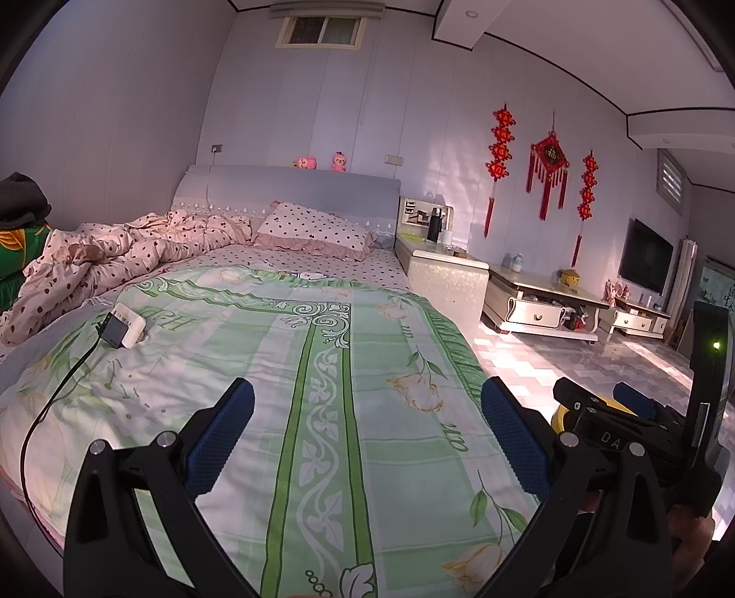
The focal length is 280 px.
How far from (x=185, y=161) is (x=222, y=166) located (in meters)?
0.414

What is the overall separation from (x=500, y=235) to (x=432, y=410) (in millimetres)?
2567

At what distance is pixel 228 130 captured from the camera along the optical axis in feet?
7.059

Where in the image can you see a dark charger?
(122,328)

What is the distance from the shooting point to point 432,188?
2408 millimetres

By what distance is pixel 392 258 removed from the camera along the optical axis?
5.994 feet

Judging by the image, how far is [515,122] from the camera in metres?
2.157

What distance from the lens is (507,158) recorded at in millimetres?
2291

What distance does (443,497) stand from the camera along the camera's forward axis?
0.864ft

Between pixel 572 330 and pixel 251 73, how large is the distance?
13.227 feet

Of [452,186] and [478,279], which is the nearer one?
[478,279]

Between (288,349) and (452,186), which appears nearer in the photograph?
(288,349)

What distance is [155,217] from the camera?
1.429m

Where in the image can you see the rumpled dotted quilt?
(124, 249)

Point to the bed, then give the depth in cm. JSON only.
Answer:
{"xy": [294, 350], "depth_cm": 57.5}

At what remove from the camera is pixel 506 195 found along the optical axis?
2.414 meters

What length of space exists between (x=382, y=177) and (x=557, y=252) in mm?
2069

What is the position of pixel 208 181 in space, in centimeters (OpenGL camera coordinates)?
(-142.5, 104.8, -206.5)

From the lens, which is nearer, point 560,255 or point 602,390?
point 602,390

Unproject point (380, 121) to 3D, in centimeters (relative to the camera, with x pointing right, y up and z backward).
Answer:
(10.2, 160.7, -219.8)
